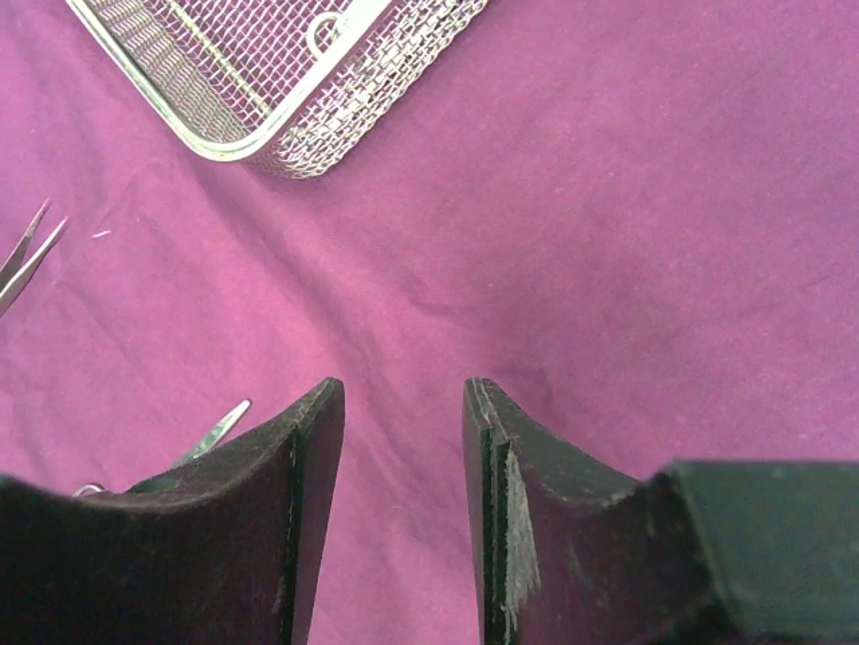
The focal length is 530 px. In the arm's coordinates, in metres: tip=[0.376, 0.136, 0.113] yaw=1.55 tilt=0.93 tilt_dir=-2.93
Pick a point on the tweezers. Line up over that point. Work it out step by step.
Tweezers: pixel (16, 272)
Going straight down, the gripper lands at: (467, 368)
Gap right in the picture ~ -0.272 m
Gap up in the picture ~ 0.051 m
Picture right, in the arm's axes = (cos(yaw), sin(yaw)) = (cos(1.55), sin(1.55)) = (0.021, 1.000)
Picture up, in the arm's axes = (-sin(yaw), cos(yaw)) = (-1.000, 0.021)
Move = gap right * picture right + gap up * picture up = -0.272 * (0.021, 1.000) + 0.051 * (-1.000, 0.021) = (-0.057, -0.271) m
Target = tip + move = (0.376, 0.136) + (-0.057, -0.271) = (0.319, -0.135) m
Distance to move = sqrt((-0.057)**2 + (-0.271)**2) = 0.277 m
Already lined up (within 0.02 m)? 0.277 >= 0.02, so no
